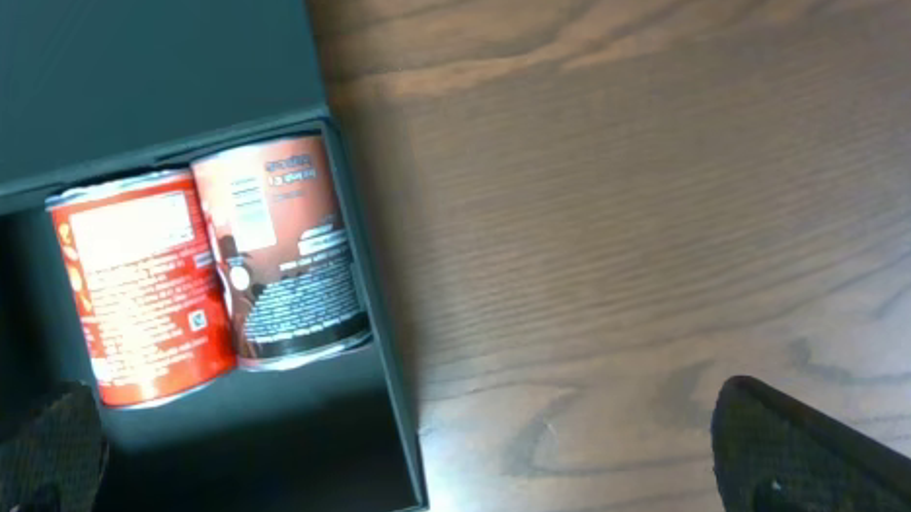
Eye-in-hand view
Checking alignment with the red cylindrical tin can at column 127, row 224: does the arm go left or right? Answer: I'm going with left.
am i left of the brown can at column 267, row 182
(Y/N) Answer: N
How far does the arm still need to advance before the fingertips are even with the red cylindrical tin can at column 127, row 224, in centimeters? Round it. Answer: 18 cm along the approach axis.
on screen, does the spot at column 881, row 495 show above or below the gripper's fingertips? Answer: In the camera image, the spot at column 881, row 495 is below the gripper's fingertips.
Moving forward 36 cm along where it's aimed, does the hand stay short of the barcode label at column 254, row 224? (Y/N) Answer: N
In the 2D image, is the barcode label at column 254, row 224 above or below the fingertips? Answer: In the 2D image, the barcode label at column 254, row 224 is above the fingertips.
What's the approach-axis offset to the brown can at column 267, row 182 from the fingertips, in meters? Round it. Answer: I'd say 0.18 m.
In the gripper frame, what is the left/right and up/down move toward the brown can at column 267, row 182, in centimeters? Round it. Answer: To center the brown can at column 267, row 182 on the tool axis, the gripper moves 6 cm to the left and 4 cm down.
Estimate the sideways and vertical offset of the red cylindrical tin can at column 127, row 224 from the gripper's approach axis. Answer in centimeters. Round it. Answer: Move 12 cm to the left and 6 cm down.
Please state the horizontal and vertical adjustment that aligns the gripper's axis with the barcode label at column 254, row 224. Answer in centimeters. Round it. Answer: The sideways and vertical offset from the gripper's axis to the barcode label at column 254, row 224 is 6 cm to the left and 6 cm down.
